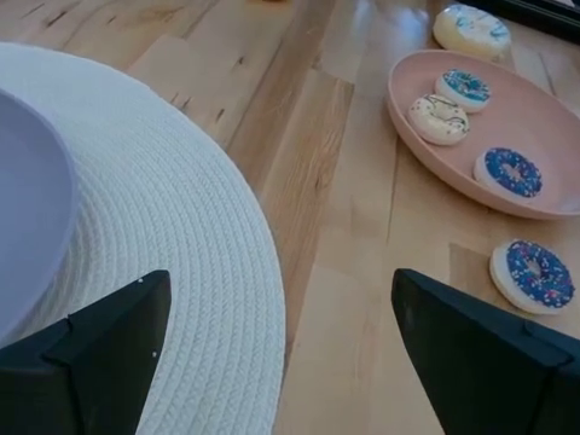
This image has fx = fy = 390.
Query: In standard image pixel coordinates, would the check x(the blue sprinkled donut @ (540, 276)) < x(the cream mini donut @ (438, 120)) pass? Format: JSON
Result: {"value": "no"}
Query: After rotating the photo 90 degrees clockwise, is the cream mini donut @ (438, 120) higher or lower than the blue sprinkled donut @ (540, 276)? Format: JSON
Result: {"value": "higher"}
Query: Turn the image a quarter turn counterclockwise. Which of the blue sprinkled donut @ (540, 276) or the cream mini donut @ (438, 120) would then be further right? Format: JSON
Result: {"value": "the blue sprinkled donut"}
